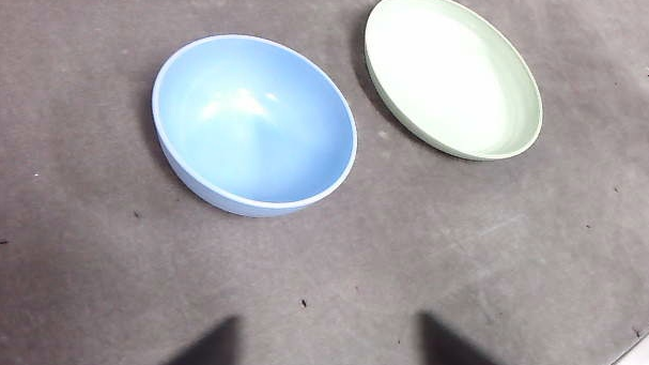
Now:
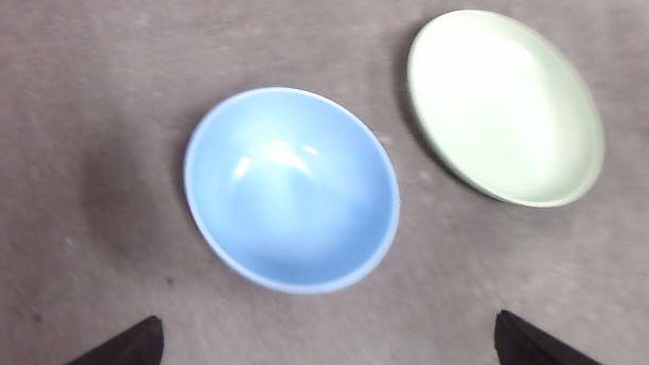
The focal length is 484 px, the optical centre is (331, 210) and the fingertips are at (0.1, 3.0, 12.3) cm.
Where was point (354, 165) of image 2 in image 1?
[315, 112]
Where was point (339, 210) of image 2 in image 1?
[301, 154]
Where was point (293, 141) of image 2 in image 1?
[257, 90]
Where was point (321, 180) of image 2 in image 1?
[283, 127]
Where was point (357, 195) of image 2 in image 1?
[317, 140]
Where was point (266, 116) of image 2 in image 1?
[231, 61]
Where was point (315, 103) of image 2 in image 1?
[277, 51]
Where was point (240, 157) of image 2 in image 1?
[205, 101]
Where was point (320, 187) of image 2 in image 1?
[282, 134]
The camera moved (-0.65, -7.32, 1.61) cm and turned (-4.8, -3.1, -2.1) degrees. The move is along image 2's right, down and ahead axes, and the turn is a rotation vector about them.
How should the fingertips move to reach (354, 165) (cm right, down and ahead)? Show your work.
Match in image 1: (315, 112)
Lens distortion: small
With the camera's turn undone = (315, 112) rotated by (4.8, 3.1, 2.1) degrees = (346, 69)
Shift in y = 69 - 165 = -96 px
Pixels from centre = 69 - 210 = -141 px
Depth = (focal length * move down - pixels from centre * move ahead) / shift = (484 * (-7.32) - (-141) * 1.61) / (-96) = (-3542.88 - (-227.01)) / (-96) = -3315.87 / (-96) = 34.5 cm
Right of the camera = (x - centre x) * depth / focal length = (354 - 331) * 34.5 / 484 = 1.6 cm
Down from the camera = (y - centre y) * depth / focal length = (165 - 210) * 34.5 / 484 = -3.2 cm
Offset = (right, down, depth) - fingertips = (1.6, -3.2, 34.5) - (0.1, 3.0, 12.3) = (1.5, -6.2, 22.2) cm
Between the fingers? no
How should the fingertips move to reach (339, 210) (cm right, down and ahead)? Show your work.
Match in image 1: (301, 154)
Lens distortion: small
With the camera's turn undone = (301, 154) rotated by (4.8, 3.1, 2.1) degrees = (330, 112)
Shift in y = 112 - 210 = -98 px
Pixels from centre = 112 - 210 = -98 px
Depth = (focal length * move down - pixels from centre * move ahead) / shift = (484 * (-7.32) - (-98) * 1.61) / (-98) = (-3542.88 - (-157.78)) / (-98) = -3385.1 / (-98) = 34.5 cm
Right of the camera = (x - centre x) * depth / focal length = (339 - 331) * 34.5 / 484 = 0.6 cm
Down from the camera = (y - centre y) * depth / focal length = (210 - 210) * 34.5 / 484 = 0.0 cm
Offset = (right, down, depth) - fingertips = (0.6, 0.0, 34.5) - (0.1, 3.0, 12.3) = (0.5, -3.0, 22.2) cm
Between the fingers? no
